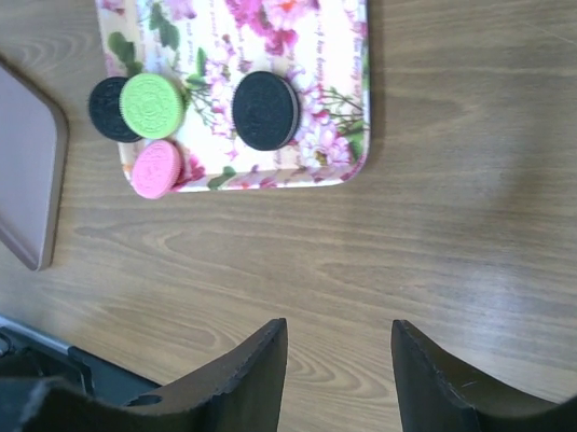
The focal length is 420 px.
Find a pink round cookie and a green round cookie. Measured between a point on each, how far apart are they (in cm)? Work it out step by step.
Pink round cookie: pixel (156, 169), depth ≈ 30.6 cm
Green round cookie: pixel (152, 110), depth ≈ 29.4 cm
Difference in the image plane ≈ 3.9 cm
Depth difference = 30.6 - 29.4 = 1.2 cm
Distance = √(difference in the image plane² + depth difference²) = √(3.9² + 1.2²) = 4.1 cm
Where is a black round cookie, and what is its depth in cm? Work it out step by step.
Pixel: (264, 102)
Edges: (265, 72), (265, 150)
Size in pixels = 150 - 72 = 78 px
True size ≈ 4.4 cm
Depth = focal length · true size / size in pixels = 420 · 4.4 / 78 = 23.7 cm
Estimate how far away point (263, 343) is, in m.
0.112
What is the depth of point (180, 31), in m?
0.285
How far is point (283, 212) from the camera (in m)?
0.282
